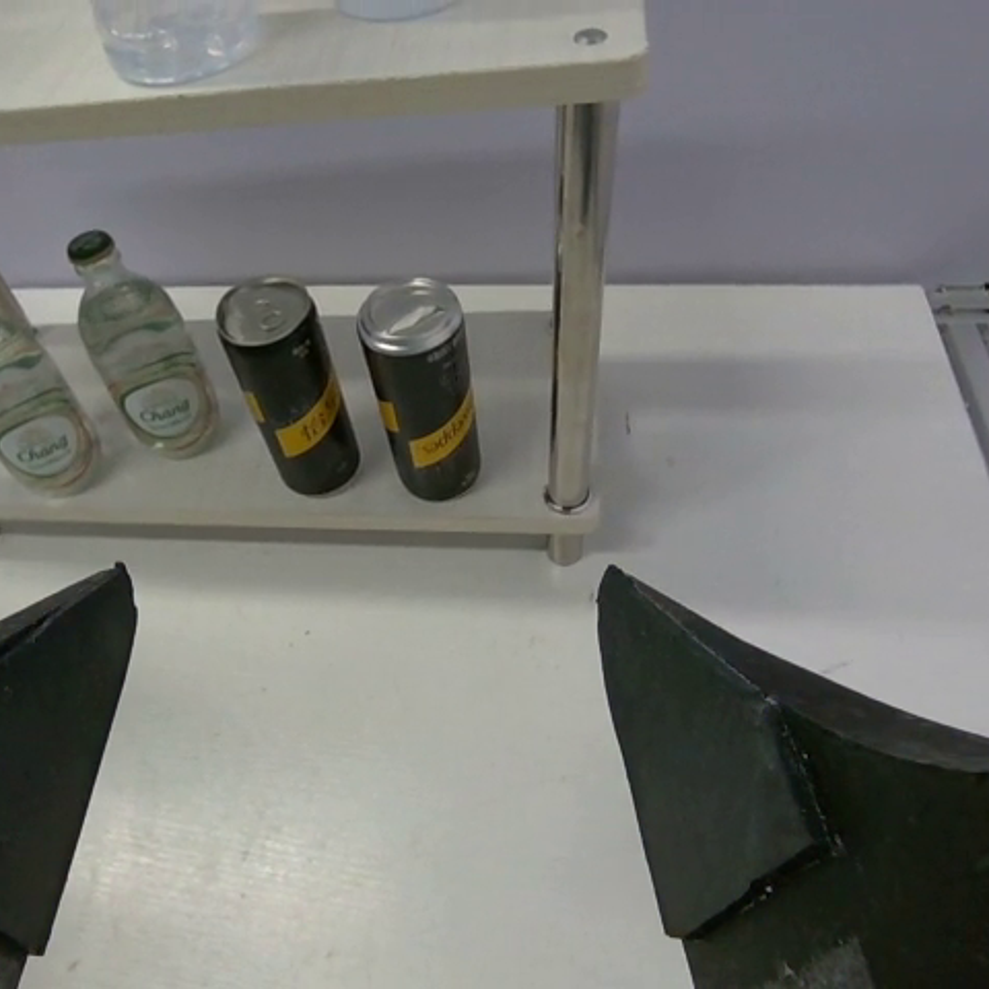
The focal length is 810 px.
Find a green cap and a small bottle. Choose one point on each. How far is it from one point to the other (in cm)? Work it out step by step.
Green cap: at (91, 246), depth ~ 46.9 cm
Small bottle: at (132, 328), depth ~ 50.1 cm
Gap in the image plane ~ 4.4 cm
Depth gap = 50.1 - 46.9 = 3.2 cm
Total distance = sqrt(gap in the image plane**2 + depth gap**2) = sqrt(4.4**2 + 3.2**2) = 5.4 cm
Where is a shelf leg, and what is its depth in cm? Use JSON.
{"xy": [586, 128], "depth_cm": 31.3}
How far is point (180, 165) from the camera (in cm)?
71.5
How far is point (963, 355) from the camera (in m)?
0.645
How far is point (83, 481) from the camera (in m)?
0.577
